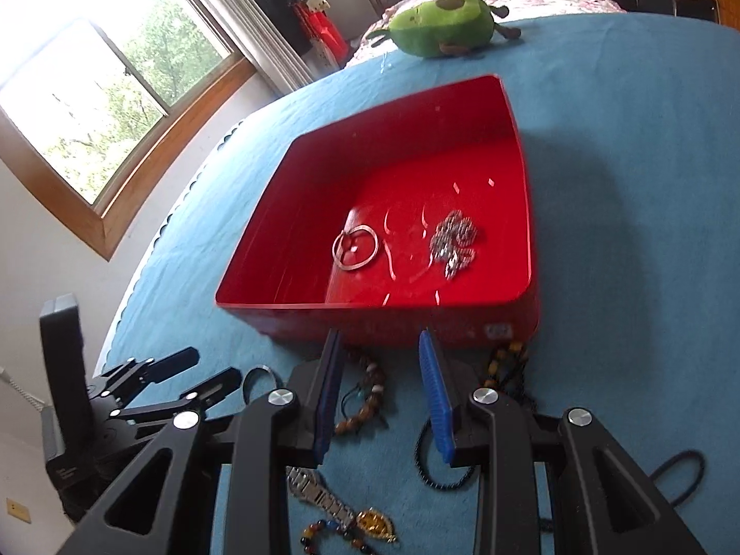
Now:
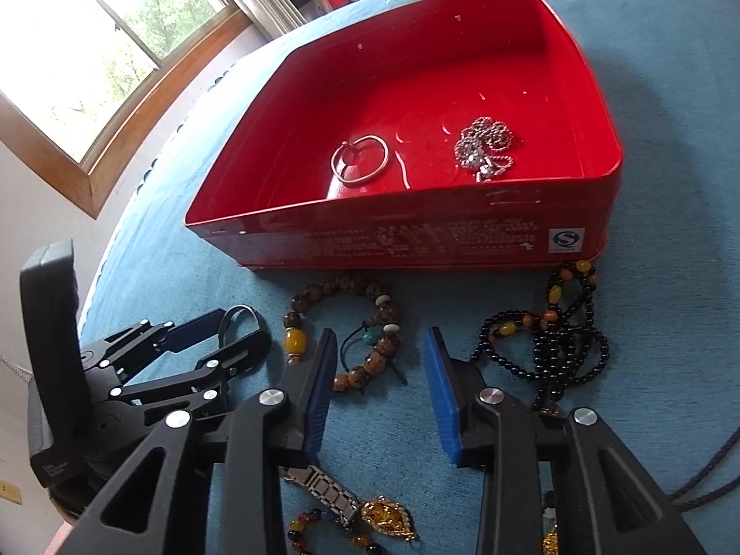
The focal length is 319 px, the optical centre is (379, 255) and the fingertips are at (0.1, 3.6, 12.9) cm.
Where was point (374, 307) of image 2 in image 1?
[365, 373]
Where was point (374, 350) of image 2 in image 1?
[365, 404]
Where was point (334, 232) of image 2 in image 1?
[335, 321]
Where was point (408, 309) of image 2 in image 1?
[390, 376]
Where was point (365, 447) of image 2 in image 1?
[359, 473]
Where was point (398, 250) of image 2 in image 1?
[382, 335]
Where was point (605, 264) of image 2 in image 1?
[542, 340]
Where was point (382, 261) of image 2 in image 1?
[371, 341]
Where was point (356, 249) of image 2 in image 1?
[352, 333]
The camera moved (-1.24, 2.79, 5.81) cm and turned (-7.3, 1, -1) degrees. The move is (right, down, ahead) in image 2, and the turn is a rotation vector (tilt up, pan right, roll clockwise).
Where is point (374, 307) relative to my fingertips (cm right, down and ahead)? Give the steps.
Match in image 1: (365, 373)
Lens distortion: too large to triangulate
Depth ≈ 17.3 cm
Right of the camera = (x − centre x) × depth / focal length = (374 − 379) × 17.3 / 319 = -0.3 cm
Down from the camera = (y − centre y) × depth / focal length = (307 − 255) × 17.3 / 319 = 2.8 cm
From the fingertips = (right, down, depth) − fingertips = (-0.3, 2.8, 17.3) − (0.1, 3.6, 12.9) = (-0.4, -0.8, 4.4) cm
Between the fingers? no
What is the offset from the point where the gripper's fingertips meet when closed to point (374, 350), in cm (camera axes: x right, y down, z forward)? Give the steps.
Match in image 1: (365, 404)
Lens distortion: too large to triangulate
Depth ≈ 15.4 cm
Right of the camera = (x − centre x) × depth / focal length = (374 − 379) × 15.4 / 319 = -0.2 cm
Down from the camera = (y − centre y) × depth / focal length = (350 − 255) × 15.4 / 319 = 4.6 cm
From the fingertips = (right, down, depth) − fingertips = (-0.2, 4.6, 15.4) − (0.1, 3.6, 12.9) = (-0.3, 1.0, 2.5) cm
Between the fingers? no
